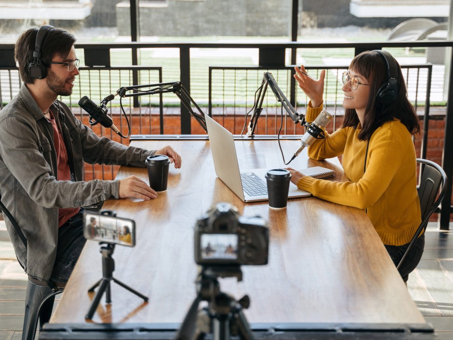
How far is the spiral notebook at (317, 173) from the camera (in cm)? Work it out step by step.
Edges: (299, 170), (335, 172)
True size across the view ≈ 13.5 cm
Apparent size = sqrt((335 - 299)^2 + (172 - 170)^2) = 36 px
Focal length ≈ 550 px
Distance = focal length * true size / apparent size = 550 * 13.5 / 36 = 206.2 cm
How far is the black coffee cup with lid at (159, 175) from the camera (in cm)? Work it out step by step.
Edges: (157, 154), (157, 192)
True size across the view ≈ 12.3 cm
Apparent size = 192 - 154 = 38 px
Distance = focal length * true size / apparent size = 550 * 12.3 / 38 = 178.0 cm
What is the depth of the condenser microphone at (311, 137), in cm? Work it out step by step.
Edges: (321, 111), (288, 164)
True size across the view ≈ 21.3 cm
Apparent size = sqrt((321 - 288)^2 + (164 - 111)^2) = 62 px
Distance = focal length * true size / apparent size = 550 * 21.3 / 62 = 189.0 cm
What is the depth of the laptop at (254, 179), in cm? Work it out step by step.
Edges: (205, 115), (310, 196)
True size across the view ≈ 44.1 cm
Apparent size = sqrt((310 - 205)^2 + (196 - 115)^2) = 133 px
Distance = focal length * true size / apparent size = 550 * 44.1 / 133 = 182.4 cm
